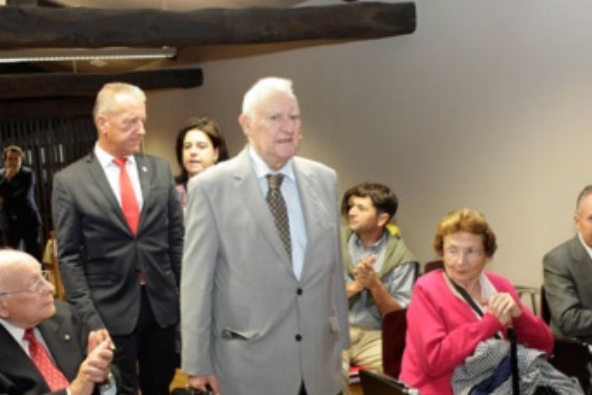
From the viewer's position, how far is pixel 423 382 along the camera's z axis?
9.44ft

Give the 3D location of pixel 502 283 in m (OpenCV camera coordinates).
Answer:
(0.80, 0.34, 3.05)

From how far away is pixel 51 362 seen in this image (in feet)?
7.76

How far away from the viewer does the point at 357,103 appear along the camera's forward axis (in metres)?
6.40

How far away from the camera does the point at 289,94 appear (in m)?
2.37

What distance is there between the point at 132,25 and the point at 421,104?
210cm

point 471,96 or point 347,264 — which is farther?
point 471,96

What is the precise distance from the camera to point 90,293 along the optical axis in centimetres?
308

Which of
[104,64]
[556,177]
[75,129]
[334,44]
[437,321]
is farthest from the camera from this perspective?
[75,129]

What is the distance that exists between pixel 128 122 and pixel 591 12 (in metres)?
2.64

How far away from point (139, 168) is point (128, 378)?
872mm

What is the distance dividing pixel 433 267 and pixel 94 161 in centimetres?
212

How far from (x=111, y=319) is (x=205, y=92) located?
639cm

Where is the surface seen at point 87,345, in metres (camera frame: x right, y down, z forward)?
(-0.69, 0.49, 2.50)

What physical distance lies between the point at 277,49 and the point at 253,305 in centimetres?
548

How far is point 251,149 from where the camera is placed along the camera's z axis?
8.10ft

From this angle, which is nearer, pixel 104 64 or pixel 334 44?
pixel 334 44

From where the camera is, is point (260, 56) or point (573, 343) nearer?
point (573, 343)

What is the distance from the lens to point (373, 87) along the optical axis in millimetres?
6190

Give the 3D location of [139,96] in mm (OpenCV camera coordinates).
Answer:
(-637, -410, 3124)

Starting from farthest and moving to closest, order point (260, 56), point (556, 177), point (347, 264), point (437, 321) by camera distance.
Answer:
point (260, 56) → point (556, 177) → point (347, 264) → point (437, 321)

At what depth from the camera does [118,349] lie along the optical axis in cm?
309

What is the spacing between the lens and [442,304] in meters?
2.85
